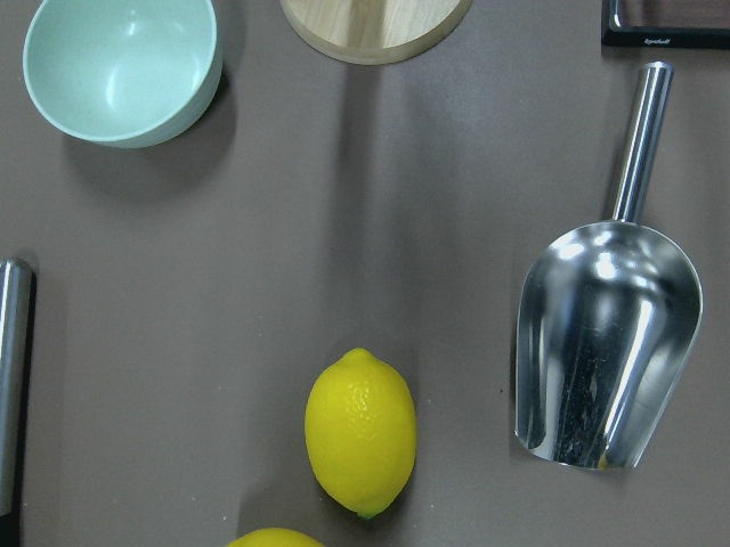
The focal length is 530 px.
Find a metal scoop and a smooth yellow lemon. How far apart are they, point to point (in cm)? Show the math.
Metal scoop: at (609, 316), depth ≈ 30.7 cm
Smooth yellow lemon: at (361, 413), depth ≈ 28.2 cm
Gap in the image plane ≈ 15.3 cm
Depth gap = 30.7 - 28.2 = 2.5 cm
Straight-line distance = sqrt(gap in the image plane^2 + depth gap^2) = sqrt(15.3^2 + 2.5^2) = 15.5 cm
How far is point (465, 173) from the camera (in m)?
0.360
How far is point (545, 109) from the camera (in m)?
0.360
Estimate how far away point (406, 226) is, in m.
0.359
